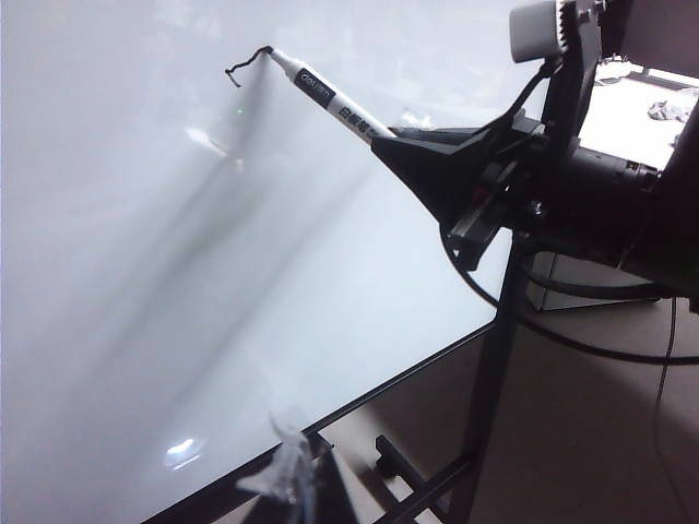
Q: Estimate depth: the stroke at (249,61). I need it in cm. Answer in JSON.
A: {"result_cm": 32.6}
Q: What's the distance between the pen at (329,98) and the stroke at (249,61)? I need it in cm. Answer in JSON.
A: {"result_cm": 5.9}
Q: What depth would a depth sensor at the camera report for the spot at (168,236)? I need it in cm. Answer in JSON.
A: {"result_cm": 34.9}
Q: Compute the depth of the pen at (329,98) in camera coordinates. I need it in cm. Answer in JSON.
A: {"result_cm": 31.9}
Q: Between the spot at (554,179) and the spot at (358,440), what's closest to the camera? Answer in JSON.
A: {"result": "spot at (554,179)"}
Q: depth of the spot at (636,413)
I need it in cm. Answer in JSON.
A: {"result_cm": 141.7}
